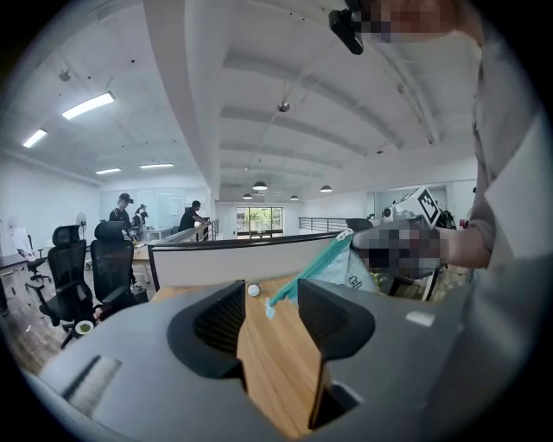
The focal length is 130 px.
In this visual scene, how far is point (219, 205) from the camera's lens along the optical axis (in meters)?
6.636

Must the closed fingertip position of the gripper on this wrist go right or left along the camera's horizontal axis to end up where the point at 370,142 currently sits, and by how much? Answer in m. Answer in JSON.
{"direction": "right", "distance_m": 3.437}

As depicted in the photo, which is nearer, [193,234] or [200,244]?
[200,244]

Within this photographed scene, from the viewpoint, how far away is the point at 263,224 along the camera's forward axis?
6.974m

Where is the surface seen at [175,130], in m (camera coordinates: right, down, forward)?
(-2.840, -2.553, 2.830)

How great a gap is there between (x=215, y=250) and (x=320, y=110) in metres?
3.675

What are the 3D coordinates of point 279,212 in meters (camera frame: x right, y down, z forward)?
(0.333, -0.291, 7.046)

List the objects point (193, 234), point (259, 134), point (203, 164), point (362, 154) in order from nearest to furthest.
point (193, 234), point (203, 164), point (259, 134), point (362, 154)

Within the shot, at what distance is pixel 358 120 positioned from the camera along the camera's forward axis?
2647 mm

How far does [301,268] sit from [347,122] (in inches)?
157.64

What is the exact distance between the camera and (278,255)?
0.912m

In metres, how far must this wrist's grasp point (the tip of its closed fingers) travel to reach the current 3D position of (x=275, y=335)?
0.476

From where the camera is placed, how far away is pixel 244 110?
2623mm

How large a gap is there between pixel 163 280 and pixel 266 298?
2.178ft

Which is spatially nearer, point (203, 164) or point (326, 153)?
point (203, 164)

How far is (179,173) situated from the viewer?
445.0 cm

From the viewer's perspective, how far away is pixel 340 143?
3840 millimetres

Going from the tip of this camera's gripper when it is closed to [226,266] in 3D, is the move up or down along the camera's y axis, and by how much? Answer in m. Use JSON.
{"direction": "down", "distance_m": 0.259}

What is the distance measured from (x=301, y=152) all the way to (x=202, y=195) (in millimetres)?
4382

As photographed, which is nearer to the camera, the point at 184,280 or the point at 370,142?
the point at 184,280

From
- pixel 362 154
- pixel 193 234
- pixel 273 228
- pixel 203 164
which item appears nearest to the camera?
pixel 193 234

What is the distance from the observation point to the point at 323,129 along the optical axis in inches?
131.82

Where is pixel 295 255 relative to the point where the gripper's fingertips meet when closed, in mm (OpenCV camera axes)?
(157, 236, 851)

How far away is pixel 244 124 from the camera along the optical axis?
3100 millimetres

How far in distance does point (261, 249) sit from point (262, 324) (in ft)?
1.562

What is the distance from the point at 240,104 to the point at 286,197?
198.23 inches

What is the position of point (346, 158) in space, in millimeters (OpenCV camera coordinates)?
(3223, -2657, 5041)
